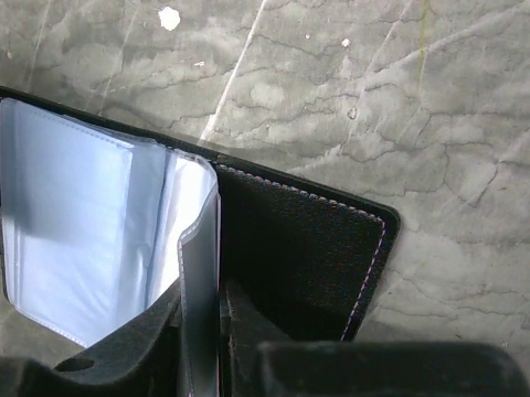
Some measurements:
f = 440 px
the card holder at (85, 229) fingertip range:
53mm
